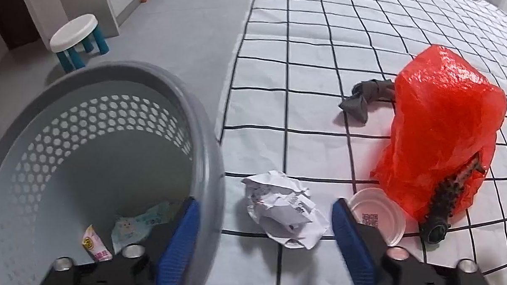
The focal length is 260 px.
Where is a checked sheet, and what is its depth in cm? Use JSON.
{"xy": [349, 23], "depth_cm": 28.3}
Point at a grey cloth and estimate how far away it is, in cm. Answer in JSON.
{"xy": [366, 97], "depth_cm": 19.4}
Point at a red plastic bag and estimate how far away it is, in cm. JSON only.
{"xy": [439, 129], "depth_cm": 11.3}
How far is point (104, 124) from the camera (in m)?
0.26
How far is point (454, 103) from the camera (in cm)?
10.9
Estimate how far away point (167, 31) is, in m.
1.11
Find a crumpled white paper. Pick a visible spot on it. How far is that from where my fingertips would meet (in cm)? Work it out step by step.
Where the fingertips would meet: at (266, 203), depth ≈ 13.1 cm
Crumpled white paper: at (287, 210), depth ≈ 12.6 cm
Forward = object depth - fingertip depth = 12.6 - 13.1 = -0.5 cm
Right of the fingertips ≈ 1.1 cm
Down from the fingertips ≈ 0.3 cm
Distance = sqrt(forward^2 + right^2 + down^2) = sqrt((-0.5)^2 + 1.1^2 + 0.3^2) = 1.2 cm
